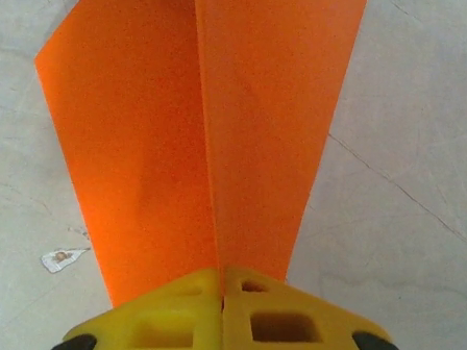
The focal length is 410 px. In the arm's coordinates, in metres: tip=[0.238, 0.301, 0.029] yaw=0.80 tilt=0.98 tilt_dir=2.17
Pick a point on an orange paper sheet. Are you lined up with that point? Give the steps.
Orange paper sheet: at (192, 109)
Going straight down, the gripper lands at: (203, 300)
Error right in the picture ≈ -0.007 m
Error up in the picture ≈ 0.050 m
Picture right, in the arm's axes = (cos(yaw), sin(yaw)) = (cos(0.80), sin(0.80)) = (0.697, 0.717)
Picture up, in the arm's axes = (-sin(yaw), cos(yaw)) = (-0.717, 0.697)
Move = error right * picture right + error up * picture up = -0.007 * (0.697, 0.717) + 0.050 * (-0.717, 0.697) = (-0.041, 0.030) m
New position = tip + move = (0.238, 0.301) + (-0.041, 0.030) = (0.197, 0.331) m
Distance to move = sqrt((-0.041)^2 + 0.030^2) = 0.051 m
Lined up (within 0.02 m)? 0.051 >= 0.02, so no
